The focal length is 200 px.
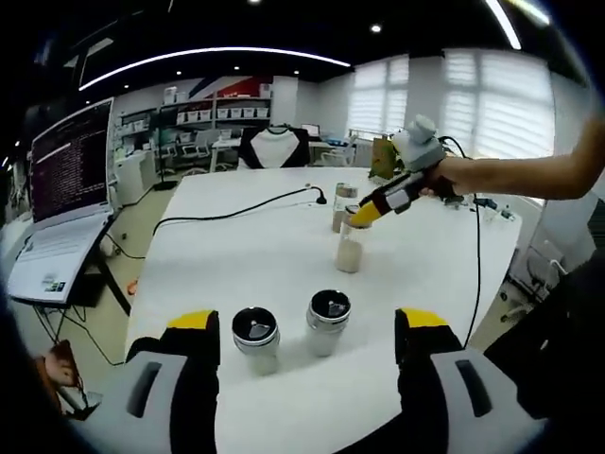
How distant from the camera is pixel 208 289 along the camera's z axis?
29.2 centimetres

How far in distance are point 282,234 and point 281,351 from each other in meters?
0.30

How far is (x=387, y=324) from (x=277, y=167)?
113.5 centimetres

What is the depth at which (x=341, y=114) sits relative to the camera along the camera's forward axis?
404.2 cm

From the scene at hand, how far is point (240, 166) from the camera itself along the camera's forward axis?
1.19 metres

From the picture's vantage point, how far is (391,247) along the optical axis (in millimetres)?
465

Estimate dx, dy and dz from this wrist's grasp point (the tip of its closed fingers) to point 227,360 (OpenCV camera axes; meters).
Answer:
(-0.100, 0.118, 0.066)

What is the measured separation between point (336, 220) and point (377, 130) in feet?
11.18

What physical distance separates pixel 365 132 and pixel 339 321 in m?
3.95

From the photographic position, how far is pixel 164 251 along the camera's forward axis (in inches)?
14.20

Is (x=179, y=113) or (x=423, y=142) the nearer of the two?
(x=423, y=142)

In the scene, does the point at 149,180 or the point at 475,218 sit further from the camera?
the point at 149,180

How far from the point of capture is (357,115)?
11.769ft

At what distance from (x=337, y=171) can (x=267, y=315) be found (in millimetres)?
1142

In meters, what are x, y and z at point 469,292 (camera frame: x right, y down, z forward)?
(0.348, 0.147, 0.310)

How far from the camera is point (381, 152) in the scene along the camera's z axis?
1129 millimetres

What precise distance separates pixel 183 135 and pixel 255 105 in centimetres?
190.9

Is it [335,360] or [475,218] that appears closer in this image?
[335,360]

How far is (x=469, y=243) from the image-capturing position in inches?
20.01

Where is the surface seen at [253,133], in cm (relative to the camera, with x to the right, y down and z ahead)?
(-37.0, -60.8, 119.0)

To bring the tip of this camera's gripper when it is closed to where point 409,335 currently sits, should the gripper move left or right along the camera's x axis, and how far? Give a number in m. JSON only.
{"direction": "right", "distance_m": 0.052}

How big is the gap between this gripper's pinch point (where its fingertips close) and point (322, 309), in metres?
0.07

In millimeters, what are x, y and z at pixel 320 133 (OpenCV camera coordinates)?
(222, -1774, 3576)

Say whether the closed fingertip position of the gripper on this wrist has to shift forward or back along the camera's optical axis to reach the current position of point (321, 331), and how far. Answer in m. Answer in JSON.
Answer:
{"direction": "forward", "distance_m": 0.060}

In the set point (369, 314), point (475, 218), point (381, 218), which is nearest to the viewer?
point (369, 314)

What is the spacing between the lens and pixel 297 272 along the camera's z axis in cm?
36.0

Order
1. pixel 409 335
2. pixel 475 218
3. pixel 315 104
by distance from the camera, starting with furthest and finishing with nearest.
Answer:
pixel 315 104, pixel 475 218, pixel 409 335
